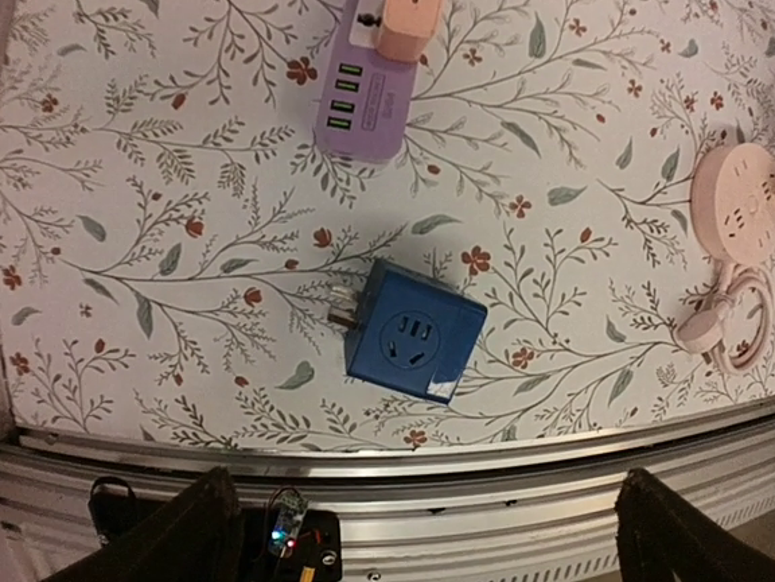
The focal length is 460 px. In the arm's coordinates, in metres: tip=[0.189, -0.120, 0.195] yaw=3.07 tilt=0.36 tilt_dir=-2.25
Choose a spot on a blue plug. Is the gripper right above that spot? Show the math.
Blue plug: at (411, 342)
Spot straight below the gripper: (369, 332)
Offset right in the image ≈ 0.021 m
Offset up in the image ≈ -0.007 m
Image right, in the arm's axes = (cos(yaw), sin(yaw)) = (cos(3.07), sin(3.07)) = (-0.997, 0.072)
Image up, in the arm's axes = (-sin(yaw), cos(yaw)) = (-0.072, -0.997)
Move = offset right * image right + offset up * image up = 0.021 * (-0.997, 0.072) + (-0.007) * (-0.072, -0.997) = (-0.020, 0.008) m
Goal = tip + move = (0.189, -0.120) + (-0.020, 0.008) = (0.169, -0.112) m
Distance to move = sqrt((-0.020)^2 + 0.008^2) = 0.022 m
Lined up (within 0.02 m)? 0.022 >= 0.02, so no
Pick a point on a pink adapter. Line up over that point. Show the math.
Pink adapter: at (736, 205)
Spot straight below the gripper: (369, 332)
Offset right in the image ≈ 0.284 m
Offset up in the image ≈ 0.070 m
Image right, in the arm's axes = (cos(yaw), sin(yaw)) = (cos(3.07), sin(3.07)) = (-0.997, 0.072)
Image up, in the arm's axes = (-sin(yaw), cos(yaw)) = (-0.072, -0.997)
Move = offset right * image right + offset up * image up = 0.284 * (-0.997, 0.072) + 0.070 * (-0.072, -0.997) = (-0.288, -0.049) m
Goal = tip + move = (0.189, -0.120) + (-0.288, -0.049) = (-0.099, -0.169) m
Distance to move = sqrt((-0.288)^2 + (-0.049)^2) = 0.292 m
Already lined up (within 0.02 m)? 0.292 >= 0.02, so no
